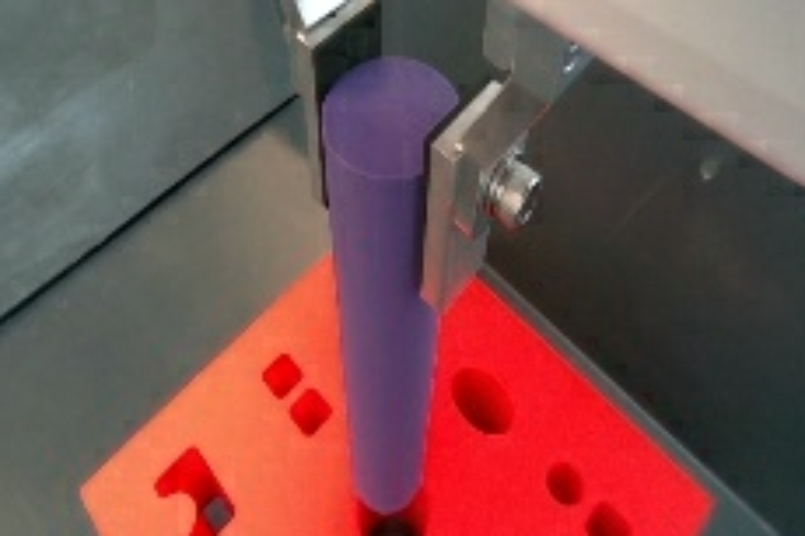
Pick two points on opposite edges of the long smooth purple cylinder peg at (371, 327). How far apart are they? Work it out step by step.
True size ~ 13.4 cm
Edge pixels: (357, 493), (394, 57)
Size in pixels = sqrt((394 - 357)**2 + (493 - 57)**2) = 438 px
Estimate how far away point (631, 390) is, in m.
0.345
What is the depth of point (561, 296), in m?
0.362
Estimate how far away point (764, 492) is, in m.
0.303
